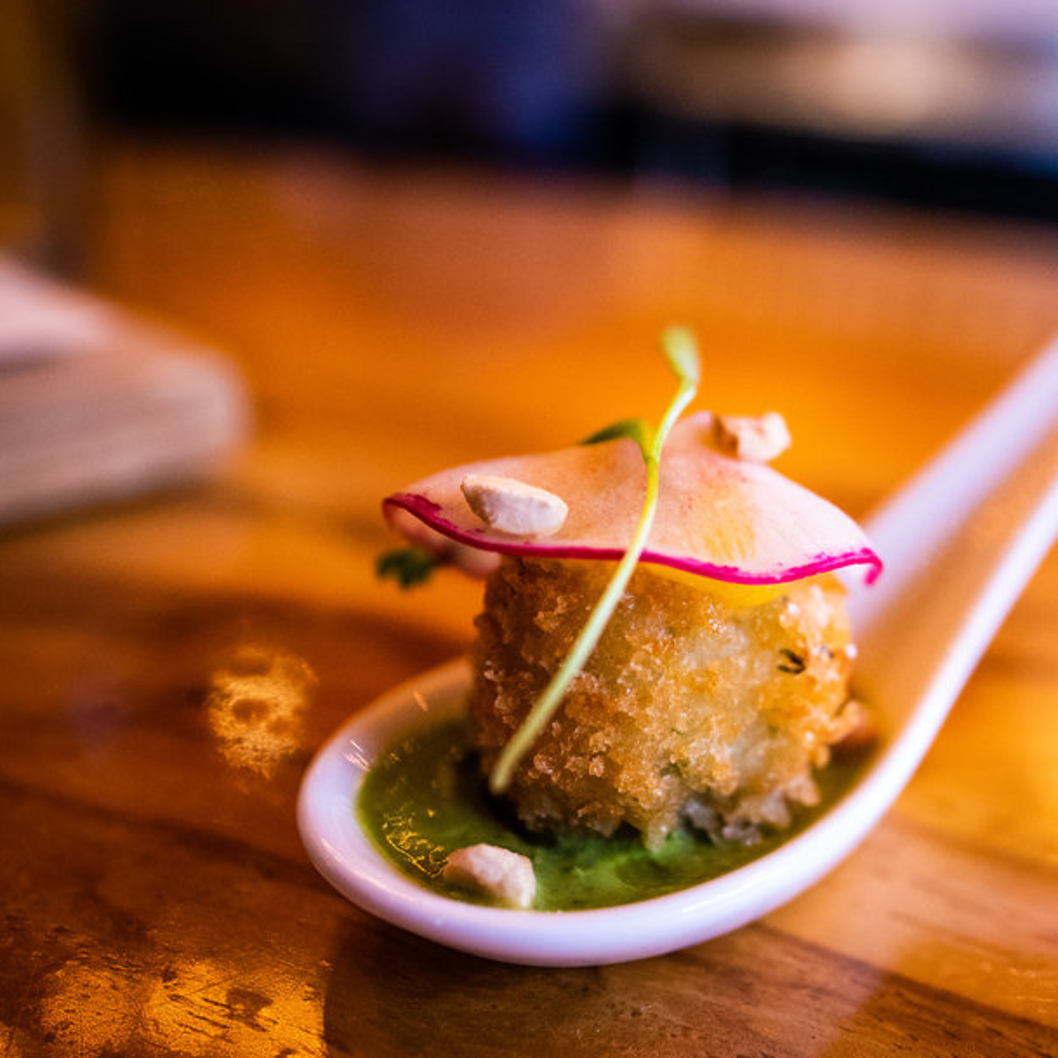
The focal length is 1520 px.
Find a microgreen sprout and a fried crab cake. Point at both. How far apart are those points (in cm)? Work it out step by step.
Microgreen sprout: pixel (629, 558), depth ~ 10.7 cm
Fried crab cake: pixel (666, 699), depth ~ 11.4 cm
Offset in the image plane ~ 1.1 cm
Depth offset = 11.4 - 10.7 = 0.7 cm
Total distance = sqrt(offset in the image plane**2 + depth offset**2) = sqrt(1.1**2 + 0.7**2) = 1.3 cm
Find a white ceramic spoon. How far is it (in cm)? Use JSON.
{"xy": [895, 619], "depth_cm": 14.9}
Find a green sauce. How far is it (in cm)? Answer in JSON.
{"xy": [567, 871], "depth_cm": 11.3}
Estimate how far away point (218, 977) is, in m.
0.107
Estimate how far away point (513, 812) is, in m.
0.118
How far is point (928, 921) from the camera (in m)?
0.120
